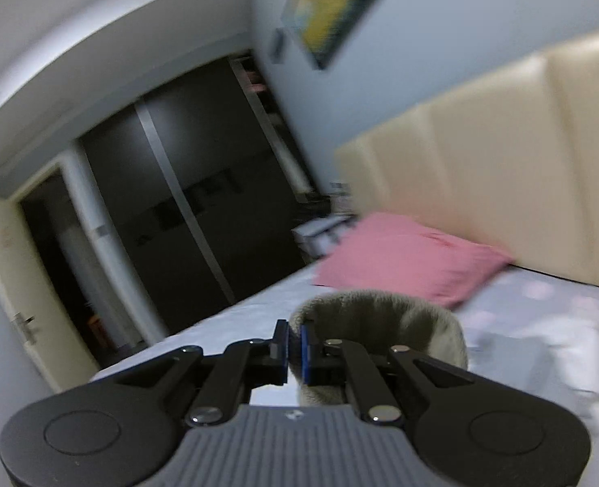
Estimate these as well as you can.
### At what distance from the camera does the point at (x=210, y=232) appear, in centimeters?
240.7 centimeters

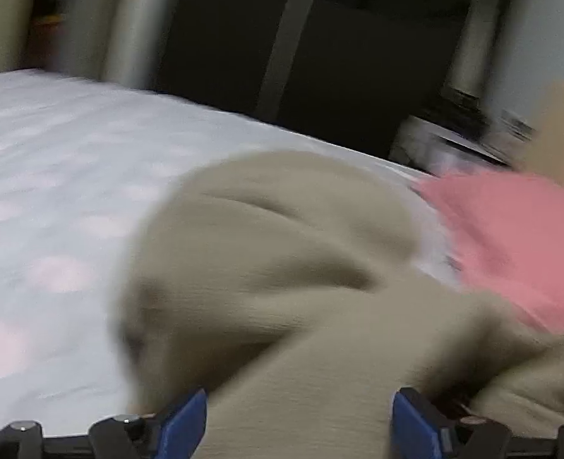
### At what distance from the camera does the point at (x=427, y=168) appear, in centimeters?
176.5 centimeters

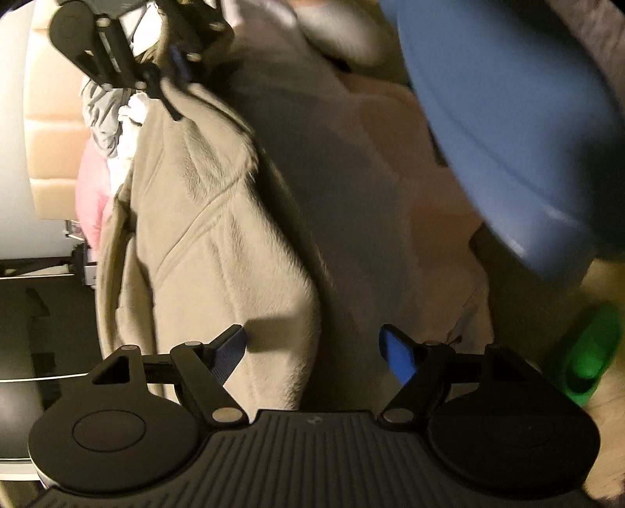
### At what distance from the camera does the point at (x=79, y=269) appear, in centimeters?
186.1 centimeters

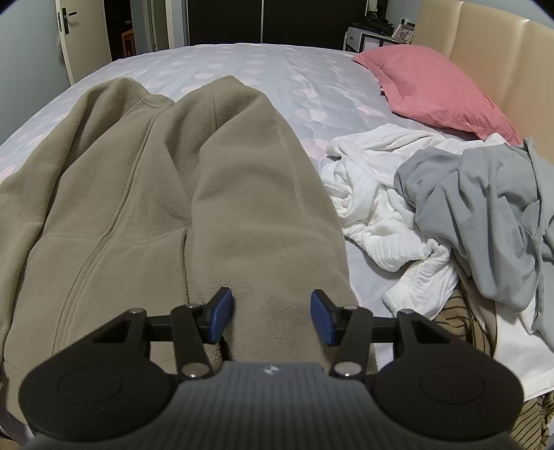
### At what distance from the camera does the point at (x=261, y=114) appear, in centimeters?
34.5 centimeters

